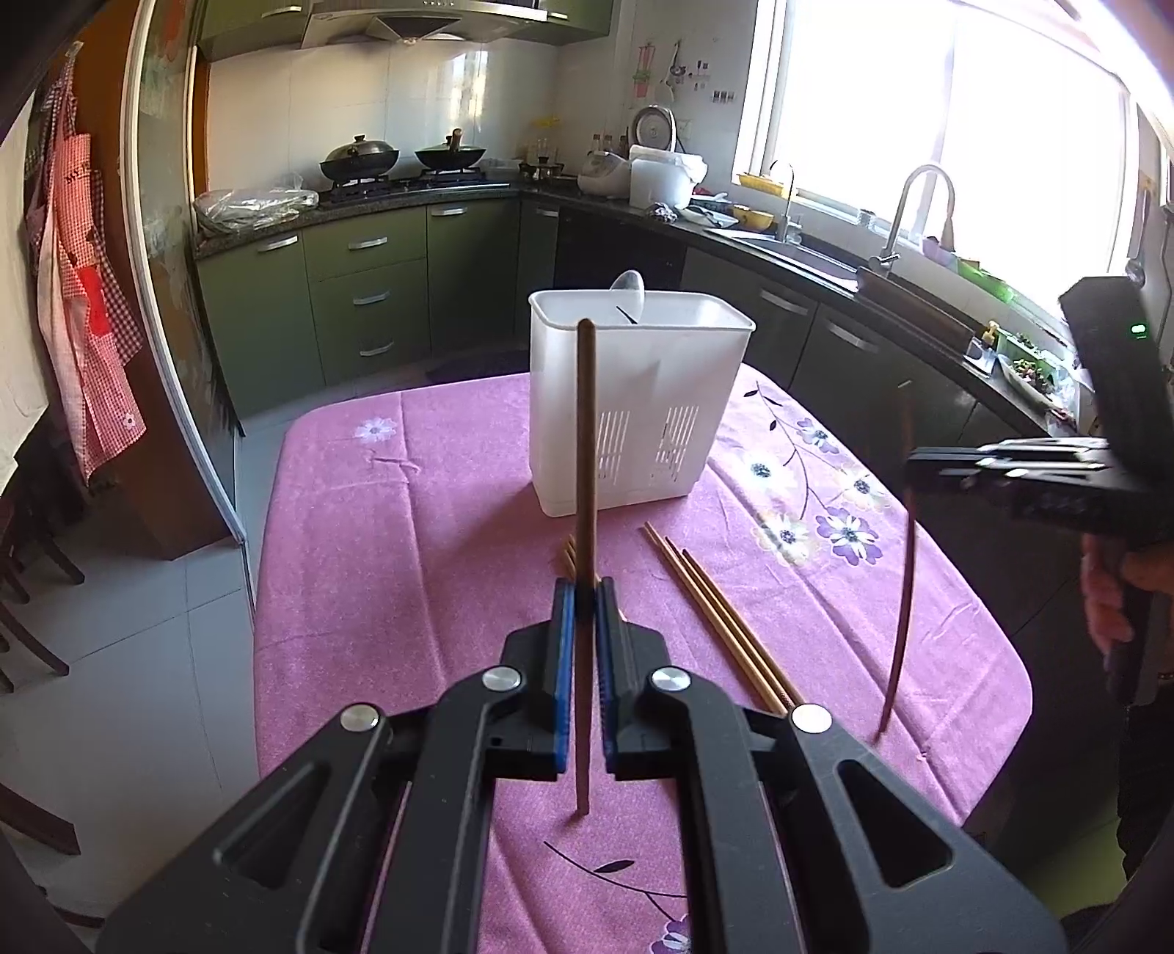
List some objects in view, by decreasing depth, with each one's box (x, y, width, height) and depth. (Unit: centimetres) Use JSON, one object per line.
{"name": "black frying pan", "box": [415, 147, 71, 25], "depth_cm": 141.9}
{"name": "black gas stove", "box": [319, 169, 189, 37], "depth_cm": 135.7}
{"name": "black frying pan", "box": [320, 150, 78, 33], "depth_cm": 121.7}
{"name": "black wok with lid", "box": [320, 135, 78, 49], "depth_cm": 119.4}
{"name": "yellow bowl", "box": [731, 205, 43, 26], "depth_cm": 119.0}
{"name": "white plastic bucket", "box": [630, 146, 77, 63], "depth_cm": 115.4}
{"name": "white plastic basket", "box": [529, 291, 226, 226], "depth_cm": 26.9}

